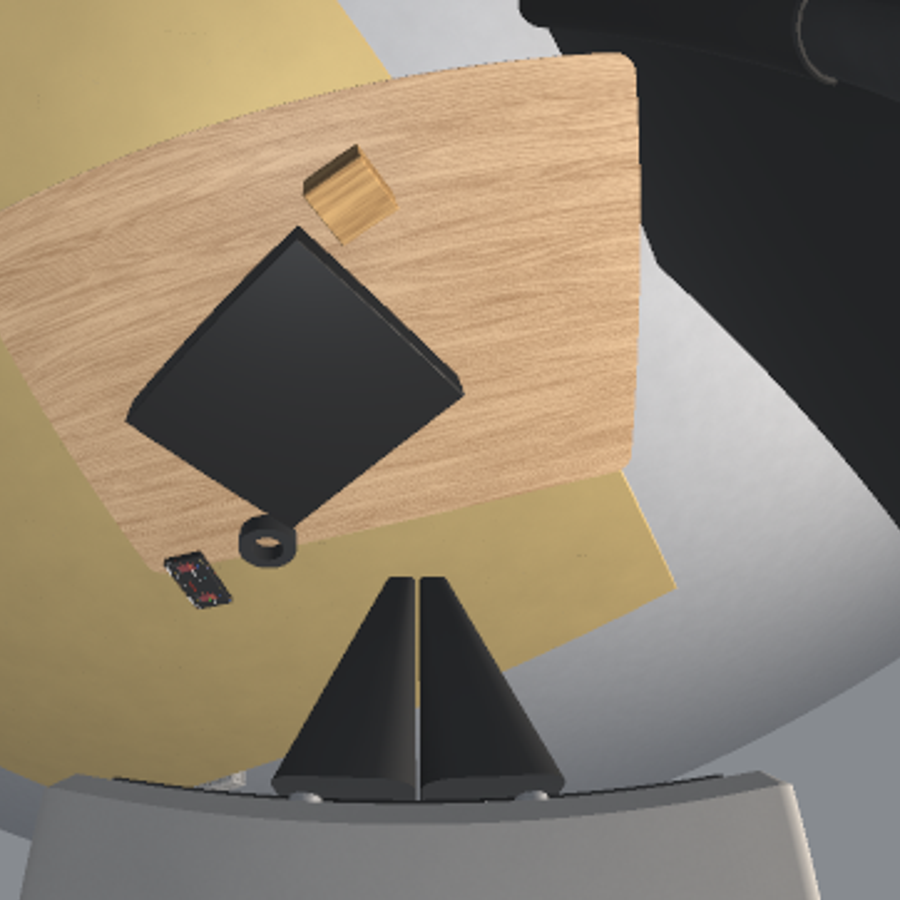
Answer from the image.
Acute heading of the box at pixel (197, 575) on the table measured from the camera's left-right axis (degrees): 81
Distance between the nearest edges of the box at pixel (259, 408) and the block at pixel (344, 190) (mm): 20
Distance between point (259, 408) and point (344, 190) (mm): 185
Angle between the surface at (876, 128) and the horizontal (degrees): 90
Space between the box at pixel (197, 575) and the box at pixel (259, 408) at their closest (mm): 110
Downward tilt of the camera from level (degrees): 49
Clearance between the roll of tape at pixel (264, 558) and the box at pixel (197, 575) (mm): 45
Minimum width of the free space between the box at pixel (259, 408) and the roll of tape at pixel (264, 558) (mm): 18
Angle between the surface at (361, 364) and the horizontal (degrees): 0
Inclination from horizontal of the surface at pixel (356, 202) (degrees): 0
